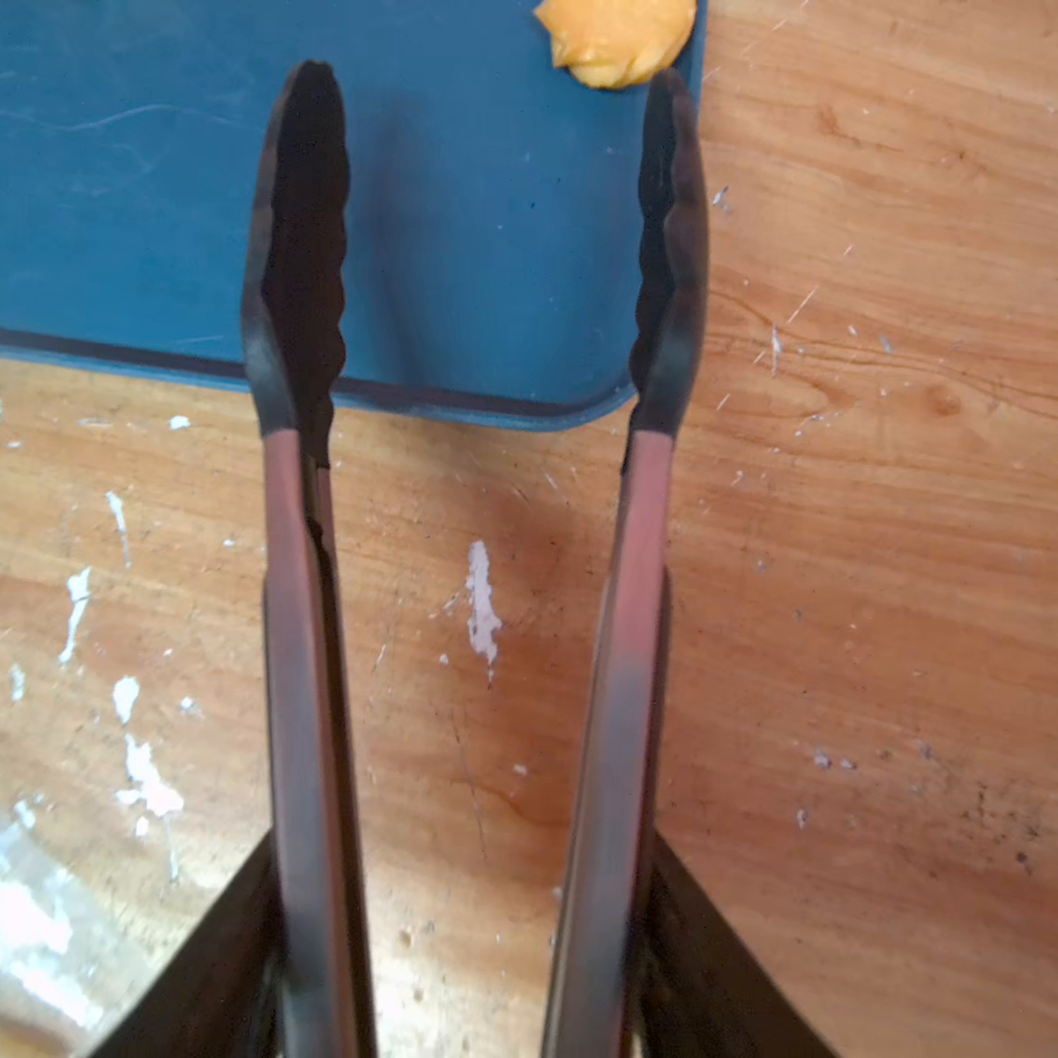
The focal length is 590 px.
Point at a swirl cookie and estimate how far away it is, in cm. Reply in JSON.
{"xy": [614, 35], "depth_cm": 15.5}
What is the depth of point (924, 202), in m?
0.175
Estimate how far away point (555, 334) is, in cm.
16.0
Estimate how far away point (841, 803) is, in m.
0.148
